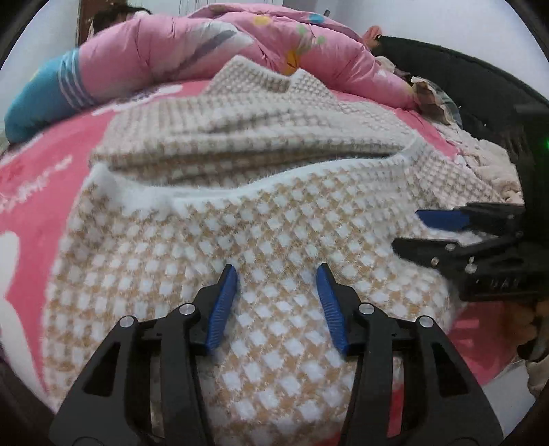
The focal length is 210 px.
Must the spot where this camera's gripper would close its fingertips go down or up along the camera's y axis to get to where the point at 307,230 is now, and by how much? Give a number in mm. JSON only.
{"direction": "up", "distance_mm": 27}

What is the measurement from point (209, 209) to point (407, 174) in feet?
0.618

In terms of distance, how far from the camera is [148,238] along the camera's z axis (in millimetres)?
107

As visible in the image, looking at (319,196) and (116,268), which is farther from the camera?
(319,196)

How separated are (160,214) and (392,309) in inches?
5.73

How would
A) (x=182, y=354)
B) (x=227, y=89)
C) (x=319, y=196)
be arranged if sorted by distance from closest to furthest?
(x=182, y=354) < (x=319, y=196) < (x=227, y=89)

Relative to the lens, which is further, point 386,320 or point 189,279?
point 189,279

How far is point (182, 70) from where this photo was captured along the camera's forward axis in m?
0.470

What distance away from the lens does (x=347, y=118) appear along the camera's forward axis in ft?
0.824

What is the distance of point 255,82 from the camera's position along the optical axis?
304 millimetres

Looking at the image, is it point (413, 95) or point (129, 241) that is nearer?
point (129, 241)

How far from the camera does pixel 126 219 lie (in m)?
0.107

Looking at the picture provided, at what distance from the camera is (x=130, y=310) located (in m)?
0.079

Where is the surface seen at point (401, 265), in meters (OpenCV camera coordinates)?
(0.087, 0.033, 0.125)

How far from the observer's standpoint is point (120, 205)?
0.108 metres

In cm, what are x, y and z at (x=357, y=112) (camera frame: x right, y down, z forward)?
(13.1, -17.2, 29.4)

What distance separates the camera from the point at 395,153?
0.656 ft

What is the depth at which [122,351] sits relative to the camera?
4.5cm

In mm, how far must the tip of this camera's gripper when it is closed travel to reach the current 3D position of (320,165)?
84

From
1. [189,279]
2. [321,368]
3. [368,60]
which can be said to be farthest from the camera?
[368,60]

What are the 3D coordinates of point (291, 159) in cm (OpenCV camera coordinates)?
(1.2, -4.7, 16.3)

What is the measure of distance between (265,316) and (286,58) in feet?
2.199

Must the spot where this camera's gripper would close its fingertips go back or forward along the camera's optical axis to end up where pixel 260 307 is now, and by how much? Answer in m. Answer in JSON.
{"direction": "back", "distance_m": 0.029}

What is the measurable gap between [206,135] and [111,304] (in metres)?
0.137

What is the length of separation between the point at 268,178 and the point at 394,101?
27.59 inches

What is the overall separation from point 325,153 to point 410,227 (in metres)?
0.097

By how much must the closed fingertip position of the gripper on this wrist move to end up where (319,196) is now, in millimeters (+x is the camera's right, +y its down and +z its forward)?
(29, -50, 9)
